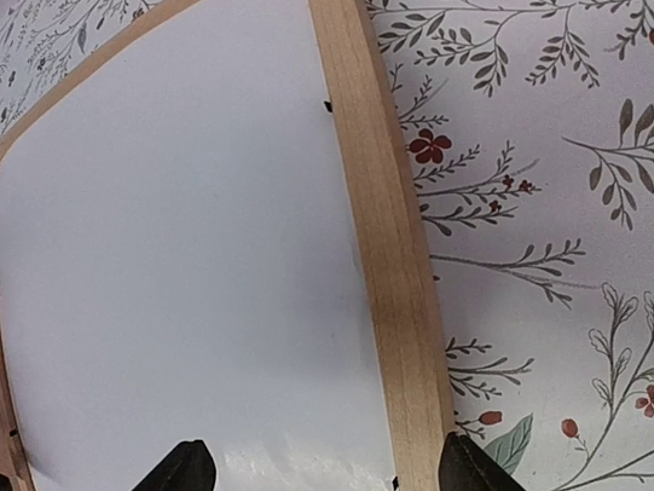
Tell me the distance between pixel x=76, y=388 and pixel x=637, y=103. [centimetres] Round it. 31 centimetres
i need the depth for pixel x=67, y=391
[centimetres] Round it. 21 centimetres
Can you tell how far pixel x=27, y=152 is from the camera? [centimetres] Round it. 24 centimetres
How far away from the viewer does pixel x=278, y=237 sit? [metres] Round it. 0.15 metres
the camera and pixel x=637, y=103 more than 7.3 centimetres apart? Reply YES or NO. YES
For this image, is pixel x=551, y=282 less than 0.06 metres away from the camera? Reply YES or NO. NO
